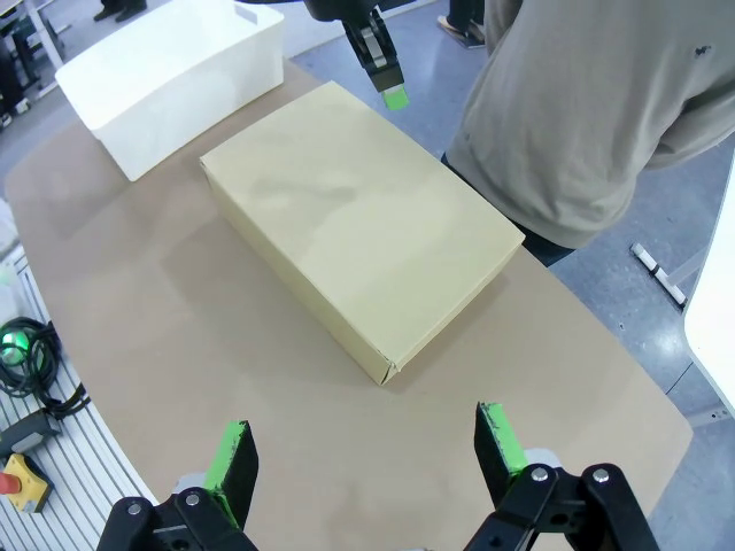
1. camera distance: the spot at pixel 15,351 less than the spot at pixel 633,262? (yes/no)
yes
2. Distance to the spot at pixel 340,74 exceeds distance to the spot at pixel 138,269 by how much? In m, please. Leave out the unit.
1.605
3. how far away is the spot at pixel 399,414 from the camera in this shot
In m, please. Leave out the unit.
0.482
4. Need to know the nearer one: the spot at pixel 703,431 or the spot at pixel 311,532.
spot at pixel 311,532
